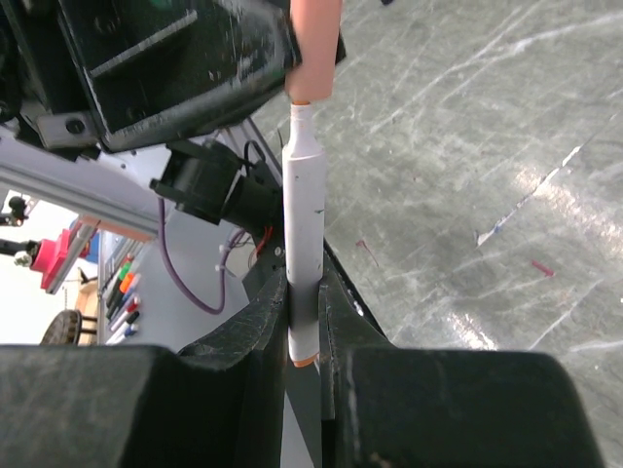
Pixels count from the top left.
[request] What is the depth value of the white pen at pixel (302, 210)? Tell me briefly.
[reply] Roughly 115 millimetres from the viewpoint.
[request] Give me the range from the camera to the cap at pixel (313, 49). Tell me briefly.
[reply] I'd estimate 90 millimetres.
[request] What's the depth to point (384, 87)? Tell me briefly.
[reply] Close to 452 millimetres.
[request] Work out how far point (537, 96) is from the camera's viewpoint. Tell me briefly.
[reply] About 312 millimetres.
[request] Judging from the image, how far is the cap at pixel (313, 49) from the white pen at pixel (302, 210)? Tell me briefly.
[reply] Somewhere around 45 millimetres.
